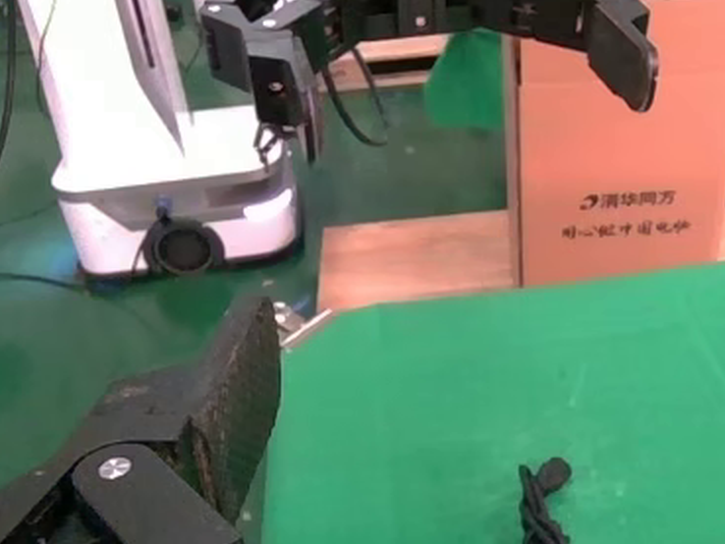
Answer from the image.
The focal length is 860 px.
### Is point [615, 199] nearer to the point the photo was taken from than point [568, 470]?
no

